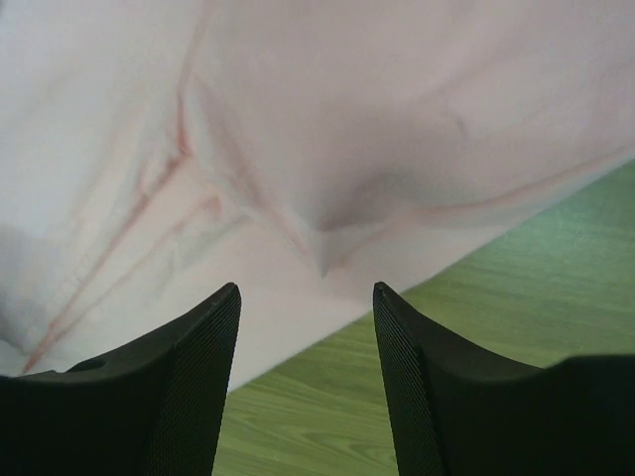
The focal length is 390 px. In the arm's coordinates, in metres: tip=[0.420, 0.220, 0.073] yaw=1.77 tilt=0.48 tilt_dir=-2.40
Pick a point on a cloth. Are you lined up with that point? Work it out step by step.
Cloth: pixel (397, 99)
Where the gripper would land: (338, 225)
Error right in the image ≈ 0.025 m
Error up in the image ≈ 0.063 m
Image right, in the arm's axes = (cos(yaw), sin(yaw)) = (cos(1.77), sin(1.77)) = (-0.198, 0.980)
Image up, in the arm's axes = (-sin(yaw), cos(yaw)) = (-0.980, -0.198)
Move = error right × image right + error up × image up = 0.025 × (-0.198, 0.980) + 0.063 × (-0.980, -0.198) = (-0.067, 0.012) m
New position = tip + move = (0.420, 0.220) + (-0.067, 0.012) = (0.353, 0.232) m
Length of the move = √((-0.067)² + 0.012²) = 0.068 m
Lined up (within 0.02 m)? 0.068 ≥ 0.02, so no
